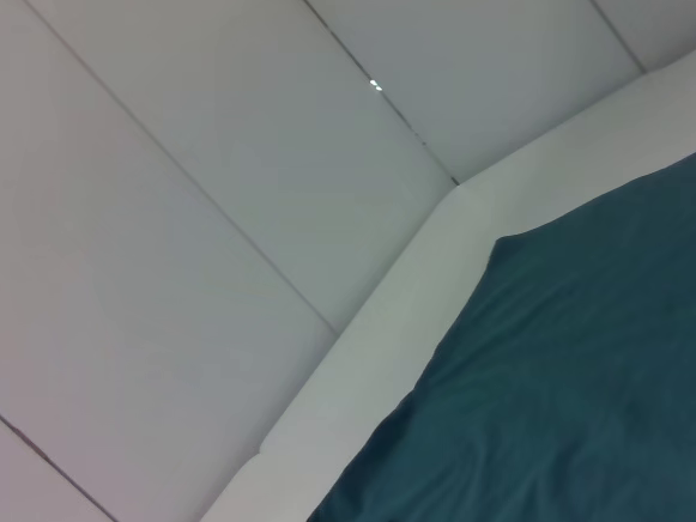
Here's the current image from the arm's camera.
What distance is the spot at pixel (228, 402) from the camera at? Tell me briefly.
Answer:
37.7 in, roughly.
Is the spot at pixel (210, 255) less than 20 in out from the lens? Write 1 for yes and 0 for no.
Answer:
0
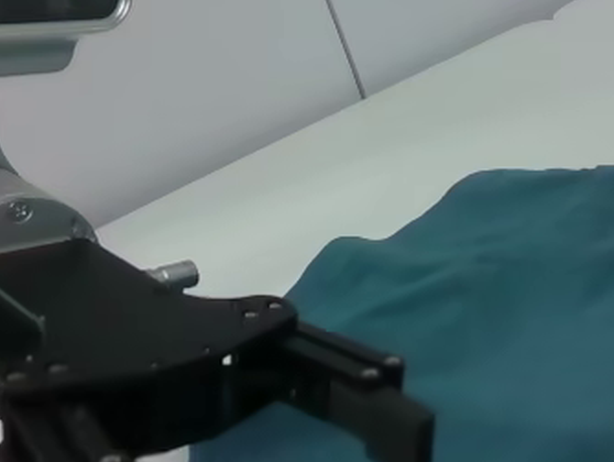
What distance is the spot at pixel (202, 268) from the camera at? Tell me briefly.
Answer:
27.8 in, roughly.
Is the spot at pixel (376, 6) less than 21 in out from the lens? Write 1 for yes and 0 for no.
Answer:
0
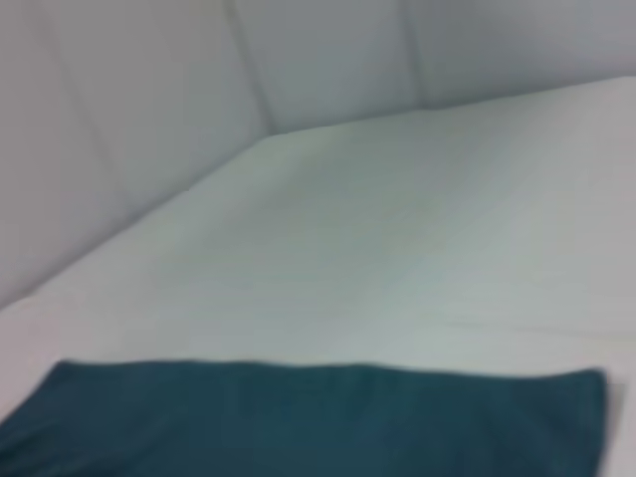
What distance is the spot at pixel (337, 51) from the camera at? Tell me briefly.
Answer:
45.1 in, roughly.
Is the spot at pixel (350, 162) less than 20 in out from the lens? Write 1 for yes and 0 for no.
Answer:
0
